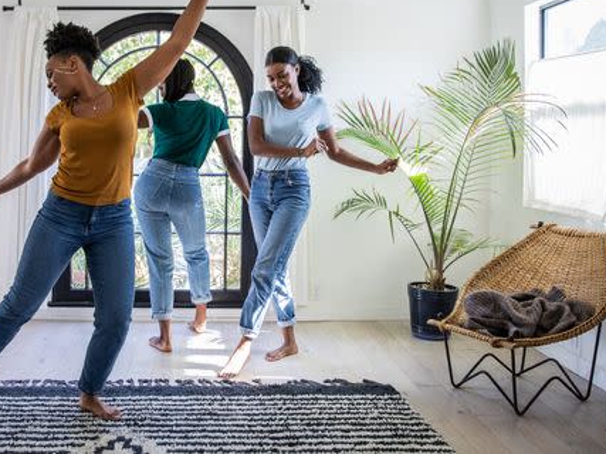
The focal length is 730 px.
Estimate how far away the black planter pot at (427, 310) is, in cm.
413.3
